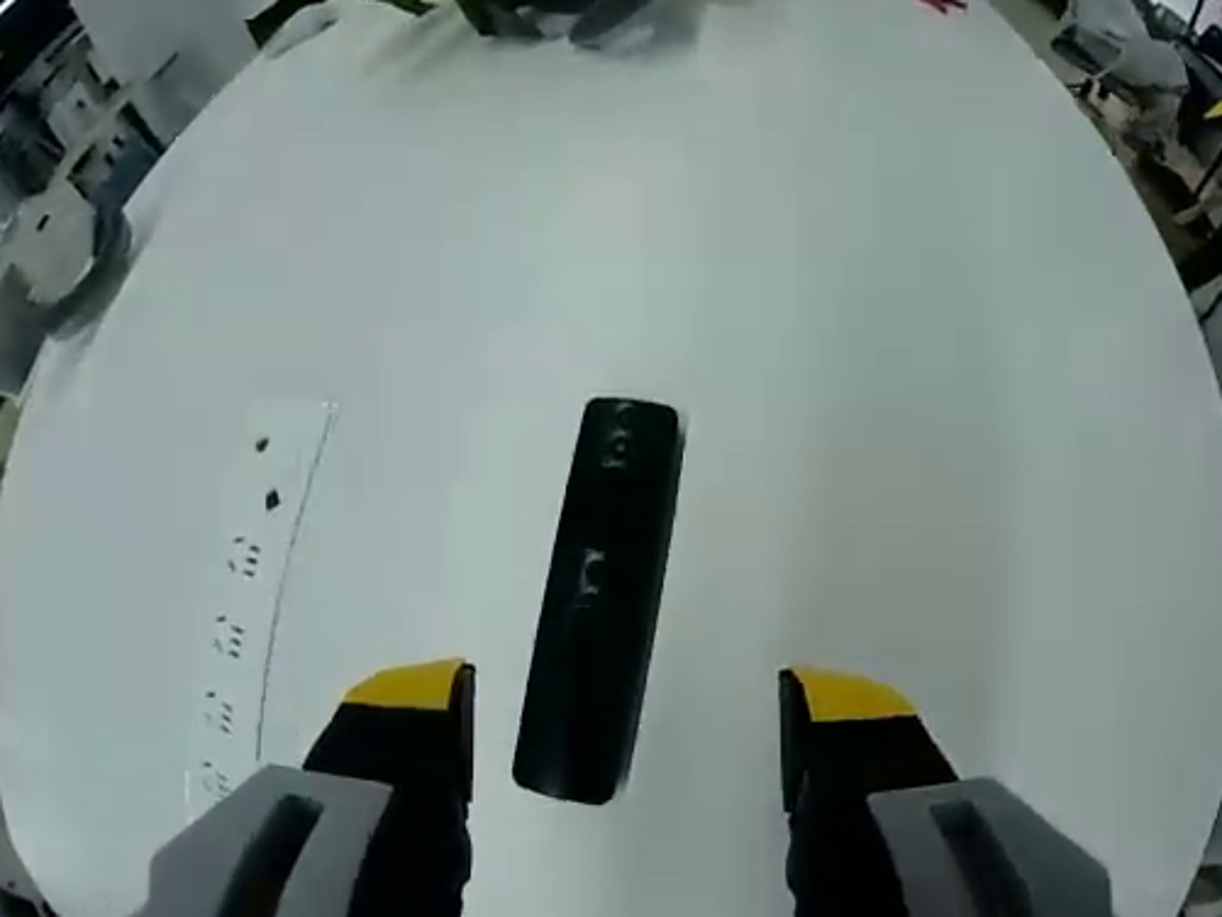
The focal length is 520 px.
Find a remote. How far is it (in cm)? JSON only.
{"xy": [601, 598], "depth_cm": 17.4}
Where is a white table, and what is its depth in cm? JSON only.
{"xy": [801, 274], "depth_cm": 23.5}
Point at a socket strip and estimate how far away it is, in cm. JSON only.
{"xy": [252, 591], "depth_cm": 19.0}
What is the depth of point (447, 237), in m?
0.27
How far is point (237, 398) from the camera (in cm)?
23.6
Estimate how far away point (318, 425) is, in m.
0.22
